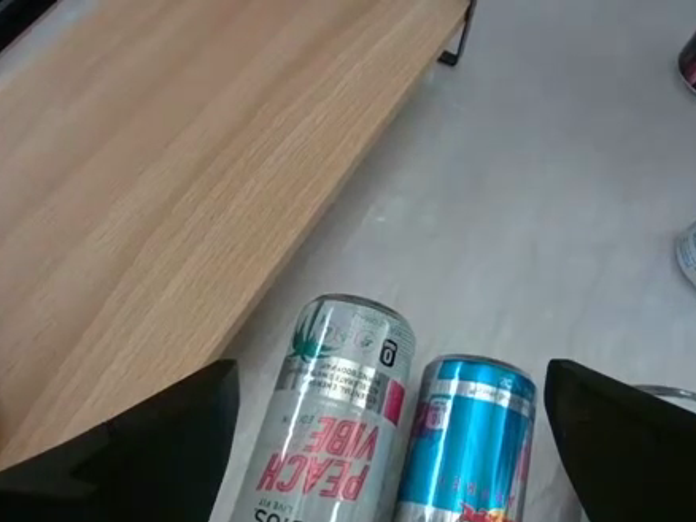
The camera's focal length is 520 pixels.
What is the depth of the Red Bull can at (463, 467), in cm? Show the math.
Actual size: about 4.8 cm
Edges: (406, 460), (526, 475)
Apparent size = sqrt((526 - 406)^2 + (475 - 460)^2) = 121 px
Depth = focal length * actual size / apparent size = 520 * 4.8 / 121 = 20.6 cm
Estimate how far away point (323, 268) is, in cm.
29.2
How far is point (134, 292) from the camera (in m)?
0.227
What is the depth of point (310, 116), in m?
0.274
